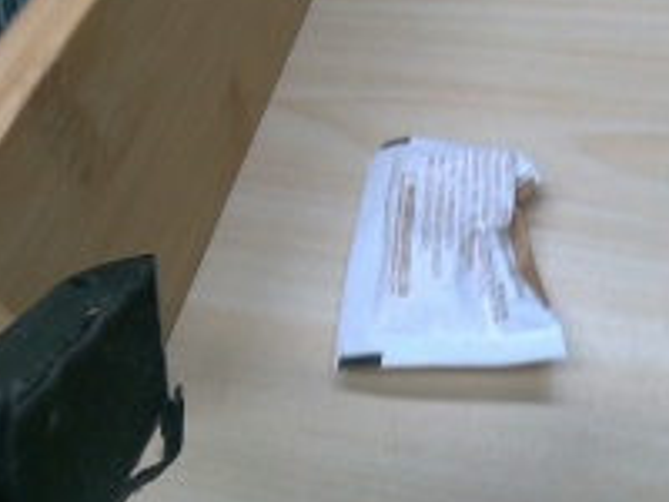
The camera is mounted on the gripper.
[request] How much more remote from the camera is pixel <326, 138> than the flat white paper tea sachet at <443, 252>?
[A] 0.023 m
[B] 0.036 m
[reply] B
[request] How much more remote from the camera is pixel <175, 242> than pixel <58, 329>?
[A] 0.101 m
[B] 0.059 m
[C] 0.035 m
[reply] A
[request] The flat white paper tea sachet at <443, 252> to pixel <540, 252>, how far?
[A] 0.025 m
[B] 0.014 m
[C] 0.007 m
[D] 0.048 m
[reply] A
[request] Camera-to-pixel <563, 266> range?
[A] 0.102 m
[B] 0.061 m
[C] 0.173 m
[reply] C
